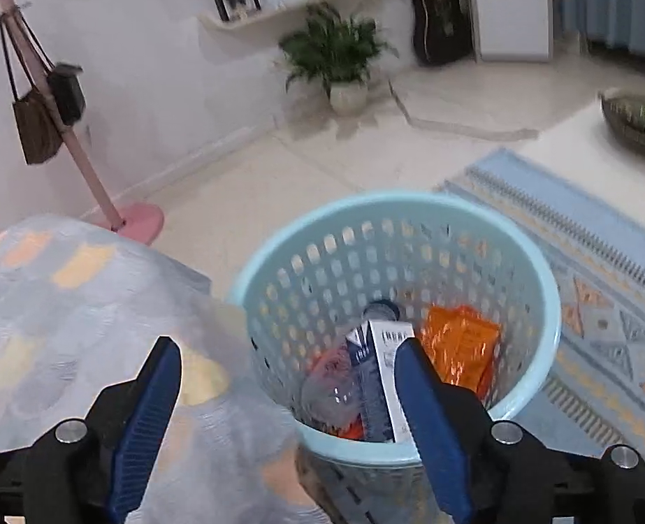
1.9 feet: is the point at <8, 22> farther than that from the camera? Reply YES or NO.
YES.
Estimate how far the point at <483, 111> lies from the point at <627, 178> in the physical scene. In feet, please.
About 4.1 feet, straight-line.
Find the floating shelf and give the pixel.
<294, 5>
Can the camera see the dark bowl right now? Reply YES or NO.
YES.
Tell which is farther away: the point at <135, 395> or the black guitar.
That's the black guitar.
